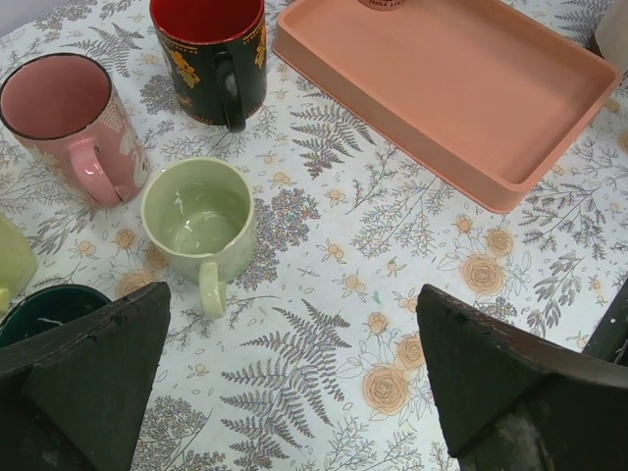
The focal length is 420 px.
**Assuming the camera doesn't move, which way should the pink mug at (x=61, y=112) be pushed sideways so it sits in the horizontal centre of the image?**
right

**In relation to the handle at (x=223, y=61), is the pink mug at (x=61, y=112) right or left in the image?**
left

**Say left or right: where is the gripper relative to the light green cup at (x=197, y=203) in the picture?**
right

